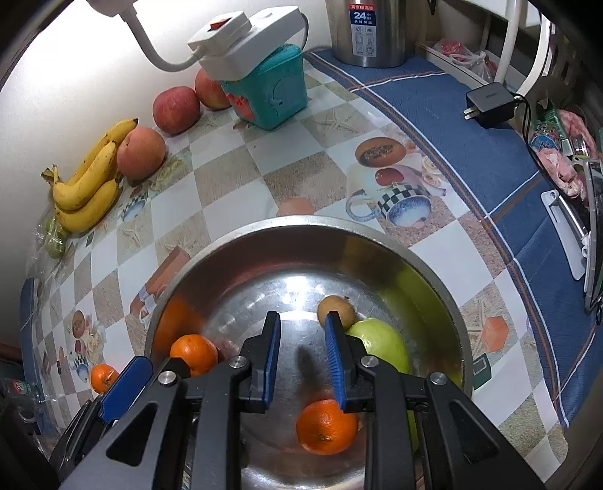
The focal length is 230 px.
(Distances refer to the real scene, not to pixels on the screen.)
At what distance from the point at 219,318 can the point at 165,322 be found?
0.044 metres

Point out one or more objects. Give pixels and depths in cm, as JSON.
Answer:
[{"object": "green fruit", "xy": [381, 345], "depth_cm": 11.8}]

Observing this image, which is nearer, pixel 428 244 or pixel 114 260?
pixel 428 244

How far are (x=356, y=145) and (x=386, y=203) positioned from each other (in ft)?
0.237

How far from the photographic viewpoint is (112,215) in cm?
24.4

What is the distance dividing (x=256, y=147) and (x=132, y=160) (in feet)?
0.530

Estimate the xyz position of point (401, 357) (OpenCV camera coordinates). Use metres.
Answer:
(0.058, 0.056, 0.115)

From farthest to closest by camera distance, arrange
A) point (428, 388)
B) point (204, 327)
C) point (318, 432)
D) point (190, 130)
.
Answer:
point (190, 130) > point (204, 327) > point (318, 432) > point (428, 388)

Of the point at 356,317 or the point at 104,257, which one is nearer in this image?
the point at 356,317

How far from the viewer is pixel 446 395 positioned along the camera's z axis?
0.054m

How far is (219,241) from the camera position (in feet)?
0.519

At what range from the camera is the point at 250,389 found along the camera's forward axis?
0.068m

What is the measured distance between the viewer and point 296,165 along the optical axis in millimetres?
206

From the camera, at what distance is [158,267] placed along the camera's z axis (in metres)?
0.200

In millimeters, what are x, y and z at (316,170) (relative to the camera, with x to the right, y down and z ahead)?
(15, -81, 200)

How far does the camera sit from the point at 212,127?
25.6 cm

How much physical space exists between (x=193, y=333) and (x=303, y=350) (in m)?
0.089

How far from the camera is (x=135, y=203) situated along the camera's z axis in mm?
237
